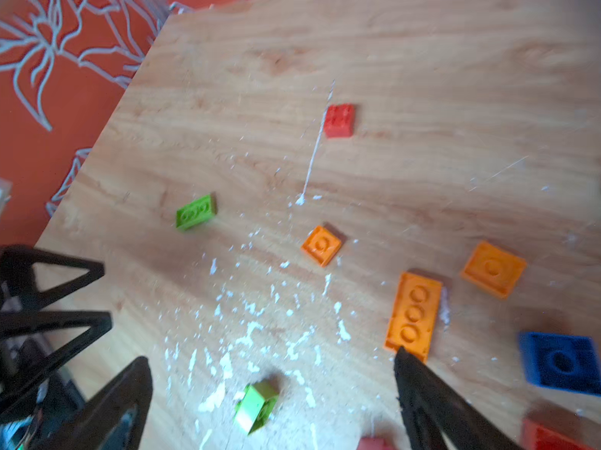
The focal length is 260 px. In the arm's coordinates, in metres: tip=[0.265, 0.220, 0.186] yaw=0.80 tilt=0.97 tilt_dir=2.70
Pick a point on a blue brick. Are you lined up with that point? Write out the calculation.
Blue brick: at (560, 357)
Where the gripper would land if lowered vertically: (353, 357)
Error right in the picture ≈ 0.138 m
Error up in the picture ≈ 0.003 m
Picture right, in the arm's axes = (cos(yaw), sin(yaw)) = (cos(0.80), sin(0.80)) = (0.697, 0.717)
Picture up, in the arm's axes = (-sin(yaw), cos(yaw)) = (-0.717, 0.697)
Move = error right * picture right + error up * picture up = 0.138 * (0.697, 0.717) + 0.003 * (-0.717, 0.697) = (0.094, 0.101) m
New position = tip + move = (0.265, 0.220) + (0.094, 0.101) = (0.359, 0.321) m
Distance to move = sqrt(0.094^2 + 0.101^2) = 0.138 m
Lined up (within 0.02 m)? 0.138 >= 0.02, so no
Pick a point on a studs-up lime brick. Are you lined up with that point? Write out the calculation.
Studs-up lime brick: at (196, 213)
Where the gripper would land if lowered vertically: (353, 357)
Error right in the picture ≈ -0.200 m
Error up in the picture ≈ 0.174 m
Picture right, in the arm's axes = (cos(yaw), sin(yaw)) = (cos(0.80), sin(0.80)) = (0.697, 0.717)
Picture up, in the arm's axes = (-sin(yaw), cos(yaw)) = (-0.717, 0.697)
Move = error right * picture right + error up * picture up = -0.200 * (0.697, 0.717) + 0.174 * (-0.717, 0.697) = (-0.264, -0.022) m
New position = tip + move = (0.265, 0.220) + (-0.264, -0.022) = (0.001, 0.198) m
Distance to move = sqrt((-0.264)^2 + (-0.022)^2) = 0.265 m
Lined up (within 0.02 m)? 0.265 >= 0.02, so no
